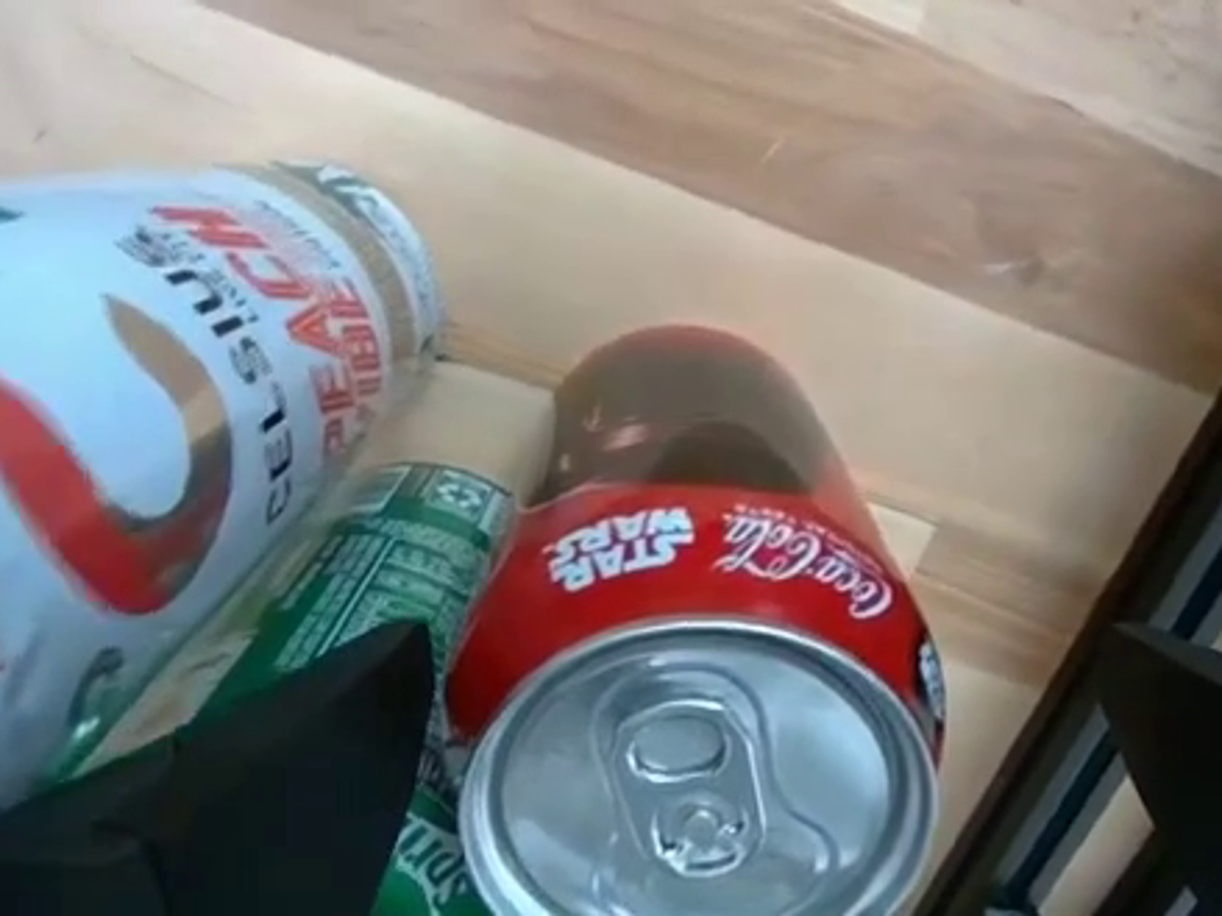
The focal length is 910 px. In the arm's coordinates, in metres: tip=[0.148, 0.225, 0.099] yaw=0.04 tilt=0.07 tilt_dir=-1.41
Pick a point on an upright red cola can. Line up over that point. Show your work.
Upright red cola can: at (702, 739)
Spot straight below the gripper: (792, 651)
Offset right in the picture ≈ -0.011 m
Offset up in the picture ≈ -0.007 m
Picture right, in the arm's axes = (cos(yaw), sin(yaw)) = (cos(0.04), sin(0.04)) = (0.999, 0.040)
Picture up, in the arm's axes = (-sin(yaw), cos(yaw)) = (-0.040, 0.999)
Move = offset right × picture right + offset up × picture up = -0.011 × (0.999, 0.040) + (-0.007) × (-0.040, 0.999) = (-0.011, -0.007) m
Goal = tip + move = (0.148, 0.225) + (-0.011, -0.007) = (0.137, 0.218) m
Distance to move = √((-0.011)² + (-0.007)²) = 0.013 m
Already lined up (within 0.02 m)? 0.013 < 0.02, so yes
